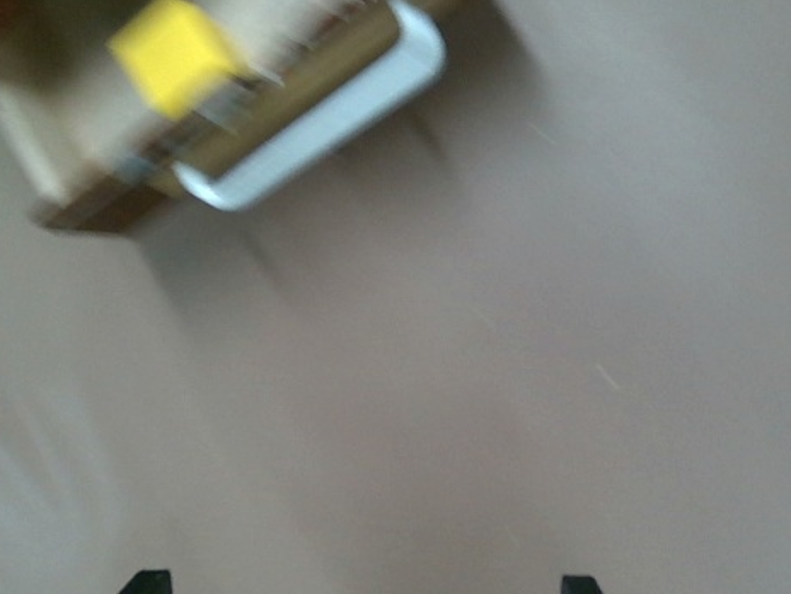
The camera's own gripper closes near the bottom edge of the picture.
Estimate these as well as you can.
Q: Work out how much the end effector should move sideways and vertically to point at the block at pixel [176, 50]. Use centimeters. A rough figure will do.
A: 12 centimeters left and 20 centimeters up.
